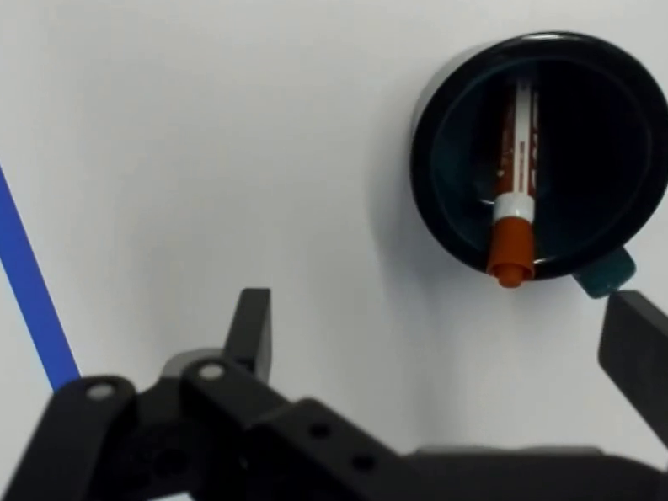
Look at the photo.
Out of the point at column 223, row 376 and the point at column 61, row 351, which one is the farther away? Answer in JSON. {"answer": "point at column 61, row 351"}
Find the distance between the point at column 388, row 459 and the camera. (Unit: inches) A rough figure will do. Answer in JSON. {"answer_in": 3}
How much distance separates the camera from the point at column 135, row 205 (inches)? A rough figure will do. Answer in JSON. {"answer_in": 14}
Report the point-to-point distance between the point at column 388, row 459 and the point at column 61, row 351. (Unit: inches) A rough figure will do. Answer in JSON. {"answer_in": 15}
